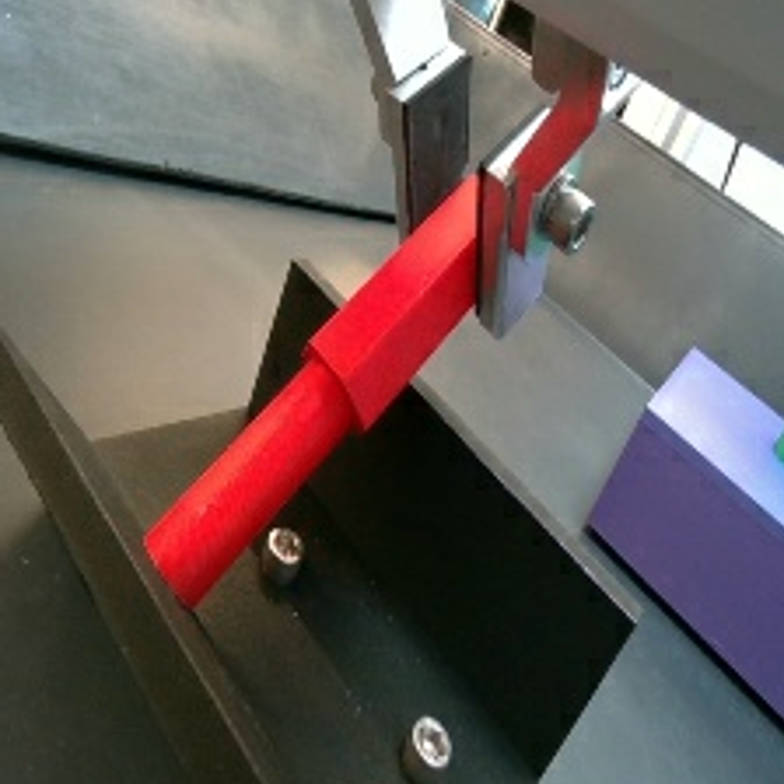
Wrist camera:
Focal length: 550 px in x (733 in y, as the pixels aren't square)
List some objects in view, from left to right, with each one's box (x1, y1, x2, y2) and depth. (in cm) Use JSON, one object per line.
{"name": "metal bolt", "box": [259, 528, 304, 588], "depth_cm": 13.4}
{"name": "metal bolt", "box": [539, 175, 595, 256], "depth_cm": 11.5}

